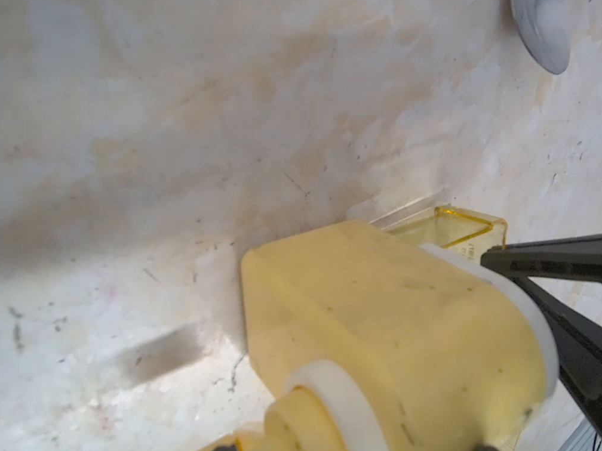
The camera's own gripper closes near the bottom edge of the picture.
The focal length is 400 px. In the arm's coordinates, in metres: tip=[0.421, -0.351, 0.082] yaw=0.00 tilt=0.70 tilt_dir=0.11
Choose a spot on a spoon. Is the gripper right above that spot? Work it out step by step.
Spoon: at (540, 8)
Where the gripper would land: (335, 448)
Gap right in the image ≈ 0.155 m
Gap up in the image ≈ 0.095 m
Image right, in the arm's axes = (cos(yaw), sin(yaw)) = (cos(0.00), sin(0.00)) = (1.000, 0.000)
Image up, in the arm's axes = (-sin(yaw), cos(yaw)) = (0.000, 1.000)
Move = gap right × image right + gap up × image up = 0.155 × (1.000, 0.000) + 0.095 × (0.000, 1.000) = (0.155, 0.095) m
Goal = tip + move = (0.421, -0.351) + (0.155, 0.095) = (0.576, -0.256) m
Distance to move = √(0.155² + 0.095²) = 0.182 m
Lined up (within 0.02 m)? 0.182 ≥ 0.02, so no
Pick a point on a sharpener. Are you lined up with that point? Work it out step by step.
Sharpener: at (387, 343)
Where the gripper would land: (335, 448)
Gap right in the image ≈ 0.013 m
Gap up in the image ≈ 0.024 m
Image right, in the arm's axes = (cos(yaw), sin(yaw)) = (cos(0.00), sin(0.00)) = (1.000, 0.000)
Image up, in the arm's axes = (-sin(yaw), cos(yaw)) = (0.000, 1.000)
Move = gap right × image right + gap up × image up = 0.013 × (1.000, 0.000) + 0.024 × (0.000, 1.000) = (0.013, 0.024) m
Goal = tip + move = (0.421, -0.351) + (0.013, 0.024) = (0.434, -0.327) m
Distance to move = √(0.013² + 0.024²) = 0.027 m
Lined up (within 0.02 m)? 0.027 ≥ 0.02, so no
